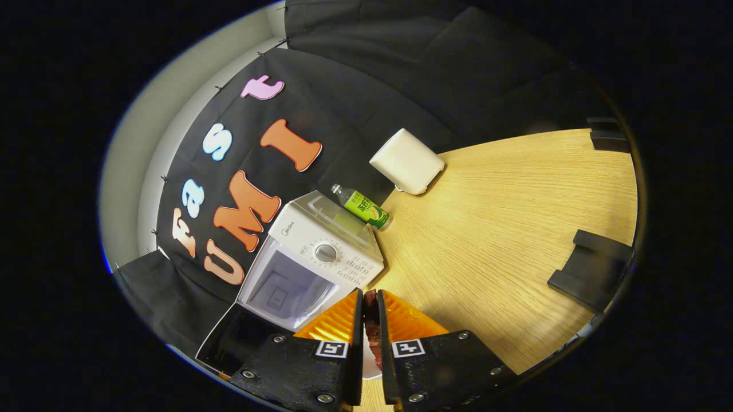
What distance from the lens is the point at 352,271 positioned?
0.326 metres

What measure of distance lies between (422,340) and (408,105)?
914 mm

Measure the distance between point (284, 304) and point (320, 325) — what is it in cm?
54.6

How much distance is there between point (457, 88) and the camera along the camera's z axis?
497 mm

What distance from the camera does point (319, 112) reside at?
2.287ft

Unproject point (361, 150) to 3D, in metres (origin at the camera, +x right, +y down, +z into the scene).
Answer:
(-0.031, -0.289, 0.748)

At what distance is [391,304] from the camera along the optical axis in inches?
4.34

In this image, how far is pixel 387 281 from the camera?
31.0cm

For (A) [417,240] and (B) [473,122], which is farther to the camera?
(B) [473,122]

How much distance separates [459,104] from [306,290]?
101.4 centimetres

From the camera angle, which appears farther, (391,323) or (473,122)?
(473,122)

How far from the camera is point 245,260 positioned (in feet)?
2.618

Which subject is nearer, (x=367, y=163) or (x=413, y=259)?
(x=413, y=259)

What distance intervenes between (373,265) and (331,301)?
0.161 meters

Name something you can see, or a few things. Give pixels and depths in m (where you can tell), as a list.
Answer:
- white boxy microwave oven [312, 260]: 0.310 m
- red-brown chicken leg [372, 329]

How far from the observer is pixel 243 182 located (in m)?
0.707

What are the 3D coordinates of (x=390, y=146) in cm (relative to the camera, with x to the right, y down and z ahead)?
(5.0, -16.4, 39.4)

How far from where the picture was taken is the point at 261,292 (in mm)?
459
